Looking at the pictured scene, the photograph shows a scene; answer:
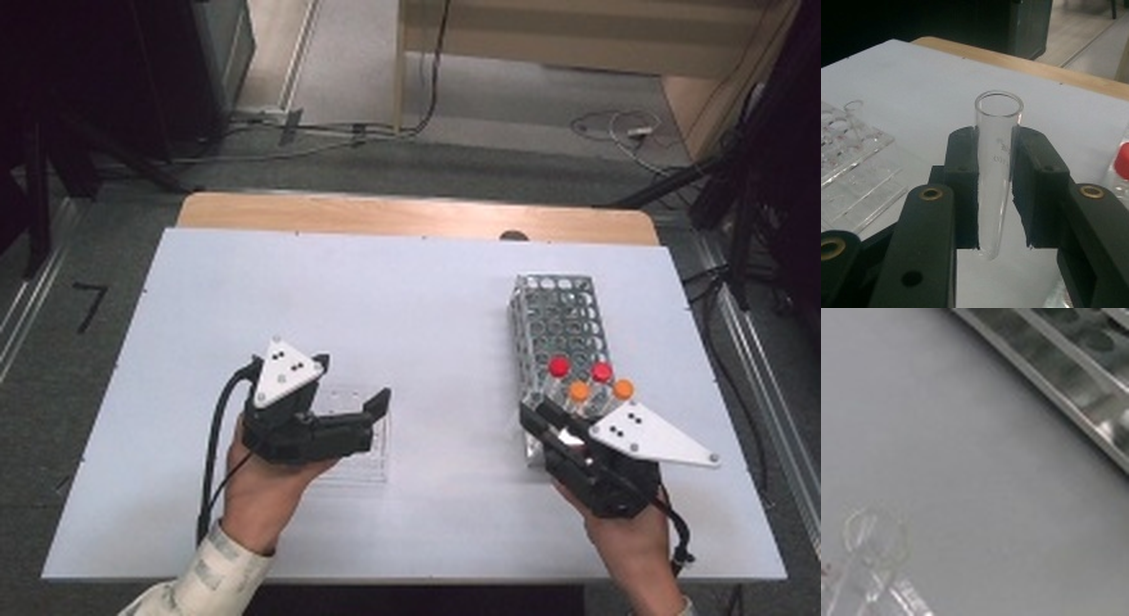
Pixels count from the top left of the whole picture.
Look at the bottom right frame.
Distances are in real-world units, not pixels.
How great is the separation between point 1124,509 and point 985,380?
0.308 feet

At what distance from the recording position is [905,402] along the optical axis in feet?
1.081

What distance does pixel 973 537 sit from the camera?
0.290 metres

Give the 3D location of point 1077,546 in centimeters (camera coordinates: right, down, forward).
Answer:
(4.2, 3.6, 30.5)

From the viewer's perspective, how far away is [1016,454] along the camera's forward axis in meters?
0.330

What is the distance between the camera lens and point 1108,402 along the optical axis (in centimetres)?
33.9

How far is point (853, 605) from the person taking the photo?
0.170m

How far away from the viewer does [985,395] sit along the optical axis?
351mm

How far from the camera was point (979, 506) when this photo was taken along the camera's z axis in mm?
302

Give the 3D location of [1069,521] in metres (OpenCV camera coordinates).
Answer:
(0.039, 0.026, 0.313)

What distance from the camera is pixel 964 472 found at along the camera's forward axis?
0.311 meters

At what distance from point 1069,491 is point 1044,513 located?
0.020 meters

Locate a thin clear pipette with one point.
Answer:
[853, 590]
